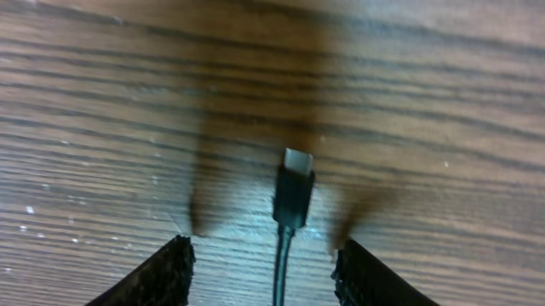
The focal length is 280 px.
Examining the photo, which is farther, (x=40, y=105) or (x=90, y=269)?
(x=90, y=269)

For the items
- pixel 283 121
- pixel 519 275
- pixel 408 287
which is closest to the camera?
pixel 408 287

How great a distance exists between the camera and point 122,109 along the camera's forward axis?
8.7 cm

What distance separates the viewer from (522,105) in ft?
0.27

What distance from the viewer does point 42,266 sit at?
116 millimetres

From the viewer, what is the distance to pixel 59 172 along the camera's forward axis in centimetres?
9.7

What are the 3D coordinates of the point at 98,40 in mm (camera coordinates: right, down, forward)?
(-50, -32, 80)

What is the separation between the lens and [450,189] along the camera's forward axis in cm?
9.4

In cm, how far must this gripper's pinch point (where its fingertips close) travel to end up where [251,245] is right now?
1.4

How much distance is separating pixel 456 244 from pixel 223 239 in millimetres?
88

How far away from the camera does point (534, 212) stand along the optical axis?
0.315 ft

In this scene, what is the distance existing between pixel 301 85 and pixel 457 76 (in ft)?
0.15

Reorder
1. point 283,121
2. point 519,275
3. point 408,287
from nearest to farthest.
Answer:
point 408,287, point 283,121, point 519,275

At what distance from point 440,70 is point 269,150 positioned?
0.183 ft

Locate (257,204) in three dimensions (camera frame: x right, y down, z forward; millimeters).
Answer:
(-5, 19, 99)

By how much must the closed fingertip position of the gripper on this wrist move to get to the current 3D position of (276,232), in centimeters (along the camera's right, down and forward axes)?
(0.3, -0.5, 0.9)

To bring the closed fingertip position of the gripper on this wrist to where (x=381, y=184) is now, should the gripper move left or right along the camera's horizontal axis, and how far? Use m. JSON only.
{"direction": "right", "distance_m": 0.038}

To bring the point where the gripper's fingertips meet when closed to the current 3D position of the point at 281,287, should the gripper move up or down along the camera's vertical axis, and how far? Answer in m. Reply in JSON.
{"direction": "down", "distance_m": 0.021}

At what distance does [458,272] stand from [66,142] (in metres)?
0.15

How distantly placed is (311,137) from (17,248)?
0.13 meters

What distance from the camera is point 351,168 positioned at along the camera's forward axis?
0.303 feet

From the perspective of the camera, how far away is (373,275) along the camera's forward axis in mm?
68

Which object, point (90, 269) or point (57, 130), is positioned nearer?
point (57, 130)

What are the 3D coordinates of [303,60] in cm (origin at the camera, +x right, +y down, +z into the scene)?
(1.0, -2.6, 8.0)

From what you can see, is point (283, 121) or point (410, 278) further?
point (410, 278)

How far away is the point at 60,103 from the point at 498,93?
135 mm

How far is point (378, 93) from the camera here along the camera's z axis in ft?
0.27
